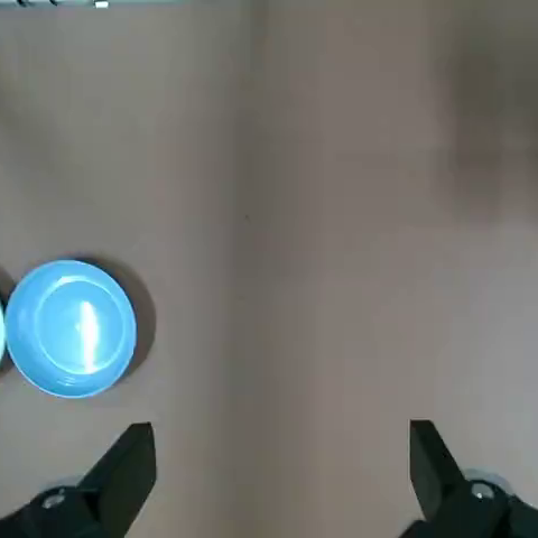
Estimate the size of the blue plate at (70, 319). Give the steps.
Actual size: about 20.2 cm
Edge pixels: (71, 260), (71, 397)
Apparent size = 397 - 260 = 137 px
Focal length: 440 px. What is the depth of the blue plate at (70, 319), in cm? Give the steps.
Depth = focal length * actual size / apparent size = 440 * 20.2 / 137 = 64.9 cm
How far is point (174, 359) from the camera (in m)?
0.634
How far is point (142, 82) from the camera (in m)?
0.619
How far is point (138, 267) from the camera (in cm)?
63.4
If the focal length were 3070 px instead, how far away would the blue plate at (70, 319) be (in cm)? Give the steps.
Depth = focal length * actual size / apparent size = 3070 * 20.2 / 137 = 452.7 cm
